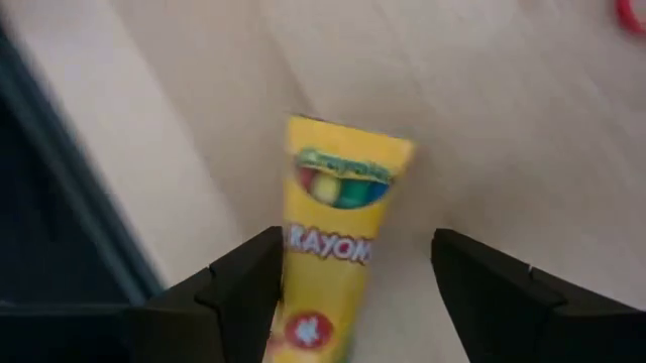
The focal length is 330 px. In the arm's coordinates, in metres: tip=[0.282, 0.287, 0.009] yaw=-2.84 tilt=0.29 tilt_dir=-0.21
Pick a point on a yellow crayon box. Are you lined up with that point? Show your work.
Yellow crayon box: at (338, 237)
Going straight down, the gripper lands at: (355, 237)
Gap right in the picture ≈ -0.002 m
Gap up in the picture ≈ 0.007 m
Picture right, in the arm's axes = (cos(yaw), sin(yaw)) = (cos(-2.84), sin(-2.84)) = (-0.955, -0.297)
Picture up, in the arm's axes = (-sin(yaw), cos(yaw)) = (0.297, -0.955)
Move = gap right · picture right + gap up · picture up = -0.002 · (-0.955, -0.297) + 0.007 · (0.297, -0.955) = (0.004, -0.006) m
New position = tip + move = (0.282, 0.287) + (0.004, -0.006) = (0.286, 0.281) m
Distance to move = √(0.004² + (-0.006)²) = 0.007 m
Lined up (within 0.02 m)? 0.007 < 0.02, so yes
